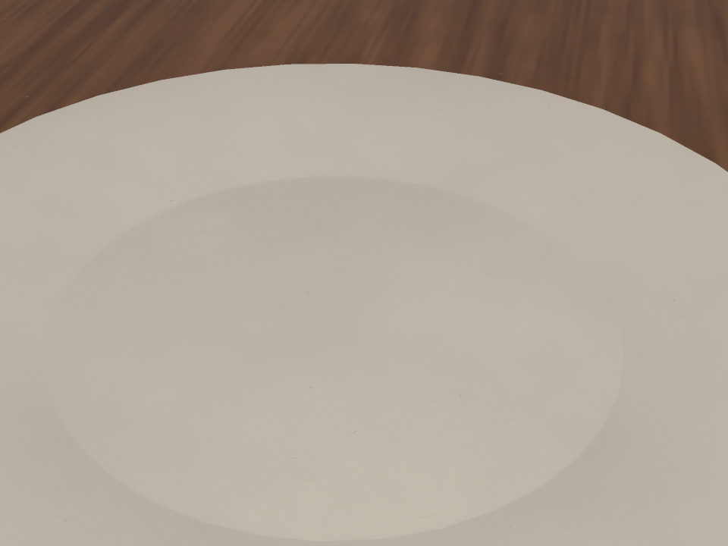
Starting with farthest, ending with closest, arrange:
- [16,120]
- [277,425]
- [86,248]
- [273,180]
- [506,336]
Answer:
[16,120] > [273,180] > [86,248] > [506,336] > [277,425]

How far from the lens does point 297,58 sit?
382mm

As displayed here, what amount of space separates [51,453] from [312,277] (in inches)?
3.16

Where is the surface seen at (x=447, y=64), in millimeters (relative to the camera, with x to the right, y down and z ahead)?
(30, -74, 380)

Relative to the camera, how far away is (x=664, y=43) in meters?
0.398

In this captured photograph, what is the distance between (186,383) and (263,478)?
1.33 inches

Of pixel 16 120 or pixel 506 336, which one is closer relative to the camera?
pixel 506 336

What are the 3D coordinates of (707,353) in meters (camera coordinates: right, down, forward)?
(0.075, 0.018, 0.236)

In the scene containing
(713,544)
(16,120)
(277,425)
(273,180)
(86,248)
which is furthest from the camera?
(16,120)

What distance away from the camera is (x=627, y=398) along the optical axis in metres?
0.231

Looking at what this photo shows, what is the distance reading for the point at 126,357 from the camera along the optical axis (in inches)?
9.48

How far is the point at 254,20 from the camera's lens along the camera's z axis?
40.9 centimetres

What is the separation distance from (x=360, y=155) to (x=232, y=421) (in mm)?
112

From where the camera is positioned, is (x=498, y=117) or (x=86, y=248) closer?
(x=86, y=248)

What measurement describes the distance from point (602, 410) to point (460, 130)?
115 mm

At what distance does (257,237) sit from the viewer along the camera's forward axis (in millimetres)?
281

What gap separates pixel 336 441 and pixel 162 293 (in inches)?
2.59

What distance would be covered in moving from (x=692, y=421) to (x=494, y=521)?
48 mm

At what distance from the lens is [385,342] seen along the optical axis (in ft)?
0.809

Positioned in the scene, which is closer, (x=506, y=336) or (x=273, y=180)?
(x=506, y=336)

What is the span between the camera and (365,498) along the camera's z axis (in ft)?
0.682

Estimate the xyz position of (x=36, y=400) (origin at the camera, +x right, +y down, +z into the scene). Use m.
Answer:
(-0.069, 0.027, 0.227)

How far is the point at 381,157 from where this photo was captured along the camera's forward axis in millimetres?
311
